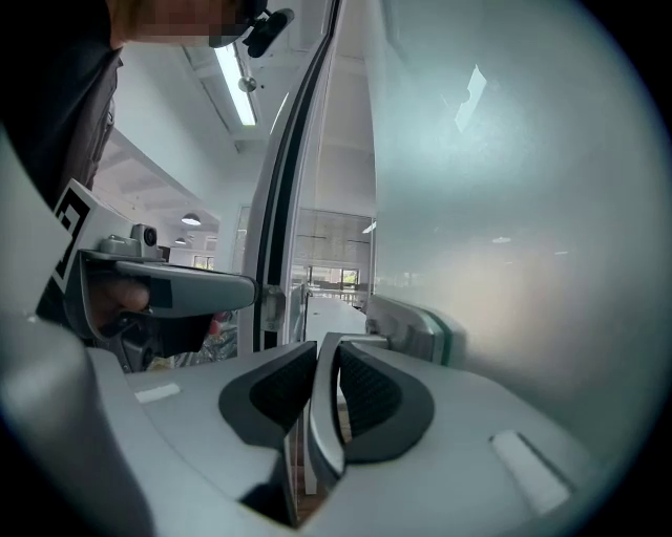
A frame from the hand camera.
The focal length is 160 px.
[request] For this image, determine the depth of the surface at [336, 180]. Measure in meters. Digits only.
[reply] 3.11
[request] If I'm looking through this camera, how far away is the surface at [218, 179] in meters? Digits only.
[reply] 2.33
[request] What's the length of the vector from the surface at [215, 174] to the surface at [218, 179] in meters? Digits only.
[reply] 0.12
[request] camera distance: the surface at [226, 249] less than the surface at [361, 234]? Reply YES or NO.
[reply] YES.
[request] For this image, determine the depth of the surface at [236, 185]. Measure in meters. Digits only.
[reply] 2.45
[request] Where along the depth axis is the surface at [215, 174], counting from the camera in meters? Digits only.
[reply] 2.28
